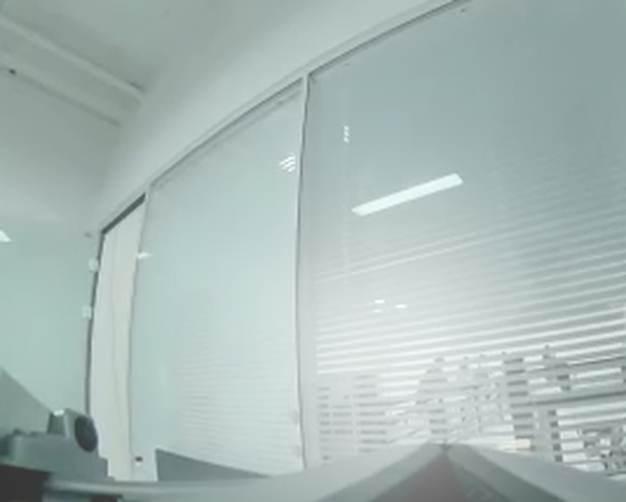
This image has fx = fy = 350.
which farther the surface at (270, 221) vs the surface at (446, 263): surface at (270, 221)
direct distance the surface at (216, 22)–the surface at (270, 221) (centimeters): 187.4
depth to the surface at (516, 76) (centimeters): 73.8
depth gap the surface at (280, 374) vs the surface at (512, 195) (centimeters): 32.6
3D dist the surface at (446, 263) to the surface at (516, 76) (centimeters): 52.2
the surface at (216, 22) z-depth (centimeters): 228.6
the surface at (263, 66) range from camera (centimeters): 156.5
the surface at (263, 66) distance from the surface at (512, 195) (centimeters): 131.3
